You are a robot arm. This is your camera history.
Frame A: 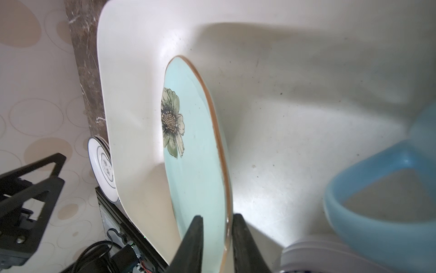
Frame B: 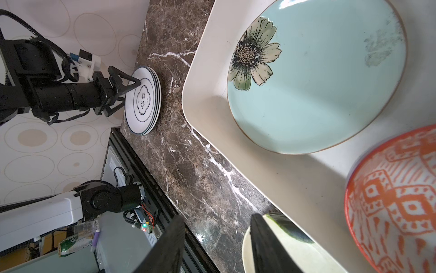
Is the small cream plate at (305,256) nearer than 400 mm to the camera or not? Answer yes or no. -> yes
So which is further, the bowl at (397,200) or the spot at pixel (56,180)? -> The spot at pixel (56,180) is more distant.
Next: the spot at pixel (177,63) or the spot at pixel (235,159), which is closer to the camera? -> The spot at pixel (235,159) is closest.
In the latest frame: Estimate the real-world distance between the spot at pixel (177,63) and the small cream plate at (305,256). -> They're about 427 mm apart.
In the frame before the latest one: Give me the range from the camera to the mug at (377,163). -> Roughly 113 mm.
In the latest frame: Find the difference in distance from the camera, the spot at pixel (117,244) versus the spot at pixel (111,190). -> Close to 185 mm.
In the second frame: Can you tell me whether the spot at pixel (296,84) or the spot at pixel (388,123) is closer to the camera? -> The spot at pixel (388,123) is nearer the lens.
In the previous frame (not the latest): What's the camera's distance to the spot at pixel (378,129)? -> 109 mm or so.
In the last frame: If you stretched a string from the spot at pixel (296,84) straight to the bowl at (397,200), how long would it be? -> I'd say 153 mm.
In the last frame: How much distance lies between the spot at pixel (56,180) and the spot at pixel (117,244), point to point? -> They're about 323 mm apart.
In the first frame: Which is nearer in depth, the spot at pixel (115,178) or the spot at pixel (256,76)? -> The closer one is the spot at pixel (256,76).
